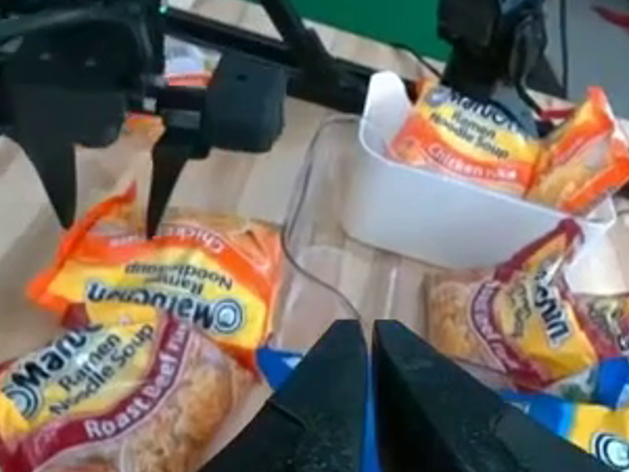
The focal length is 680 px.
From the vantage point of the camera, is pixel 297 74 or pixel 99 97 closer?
pixel 99 97

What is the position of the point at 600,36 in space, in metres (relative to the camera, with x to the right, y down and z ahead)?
(1.590, -1.108, 3.793)

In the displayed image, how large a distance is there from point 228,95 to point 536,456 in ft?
1.02

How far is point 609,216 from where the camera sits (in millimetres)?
498

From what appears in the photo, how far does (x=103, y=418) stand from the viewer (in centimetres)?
32.6

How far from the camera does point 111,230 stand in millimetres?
424

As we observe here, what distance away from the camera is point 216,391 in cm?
35.2

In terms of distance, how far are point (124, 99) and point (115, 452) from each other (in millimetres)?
161

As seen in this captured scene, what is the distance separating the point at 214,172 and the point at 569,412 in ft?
1.11

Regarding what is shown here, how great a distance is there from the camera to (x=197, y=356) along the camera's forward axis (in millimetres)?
353

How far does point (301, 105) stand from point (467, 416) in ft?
2.01

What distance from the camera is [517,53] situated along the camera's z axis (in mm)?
598

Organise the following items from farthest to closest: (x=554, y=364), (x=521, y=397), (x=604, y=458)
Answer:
(x=554, y=364)
(x=521, y=397)
(x=604, y=458)

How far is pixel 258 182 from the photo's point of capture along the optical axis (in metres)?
0.55

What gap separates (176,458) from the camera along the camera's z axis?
32.4 cm

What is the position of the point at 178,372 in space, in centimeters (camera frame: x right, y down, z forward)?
(-7.0, 7.0, 34.9)

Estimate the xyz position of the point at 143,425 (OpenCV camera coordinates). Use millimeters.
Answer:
(-83, 91, 328)

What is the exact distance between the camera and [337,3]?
4.758 feet

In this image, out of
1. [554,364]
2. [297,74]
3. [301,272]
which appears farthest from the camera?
[297,74]

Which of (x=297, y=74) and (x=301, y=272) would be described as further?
(x=297, y=74)

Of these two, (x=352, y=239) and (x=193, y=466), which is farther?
(x=352, y=239)

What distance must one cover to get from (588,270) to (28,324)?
17.23 inches

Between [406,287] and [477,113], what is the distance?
155 mm
